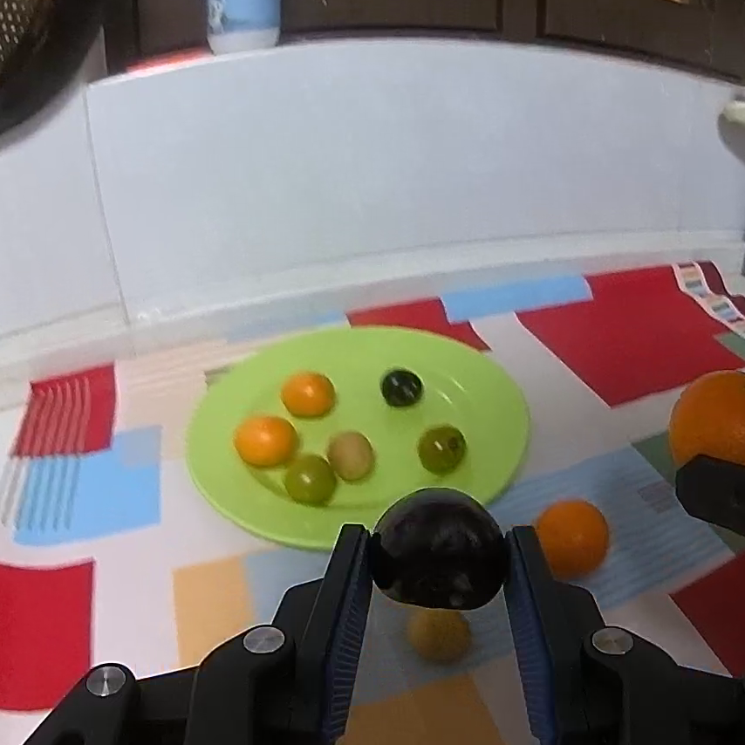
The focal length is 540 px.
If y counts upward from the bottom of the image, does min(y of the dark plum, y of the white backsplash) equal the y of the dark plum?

Yes

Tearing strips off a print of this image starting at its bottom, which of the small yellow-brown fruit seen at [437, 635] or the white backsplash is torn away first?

The small yellow-brown fruit

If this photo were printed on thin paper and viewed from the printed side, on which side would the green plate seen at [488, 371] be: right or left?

Right

